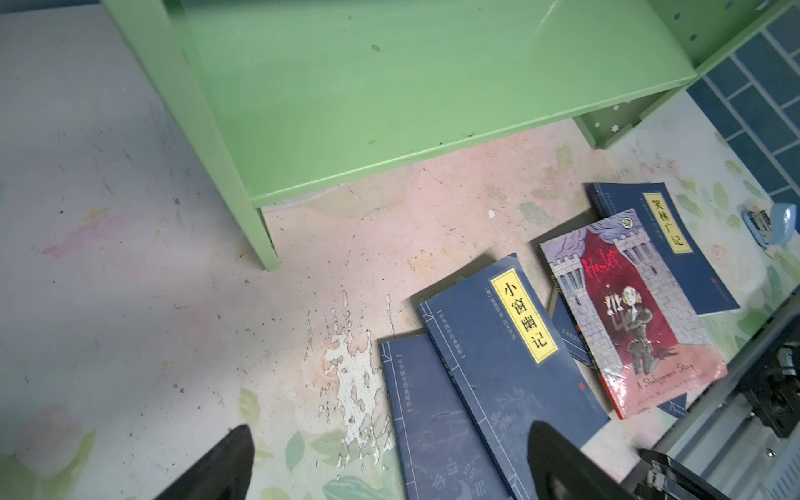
Suppose something hits the dark blue book at (521, 382) on the side next to the red-and-grey castle-cover book at (648, 341). Does the dark blue book at (521, 382) move left or right in the image?
Left.
If the dark blue book at (521, 382) were pushed to the right in the image, would it end up nearer the photo's centre?
No.
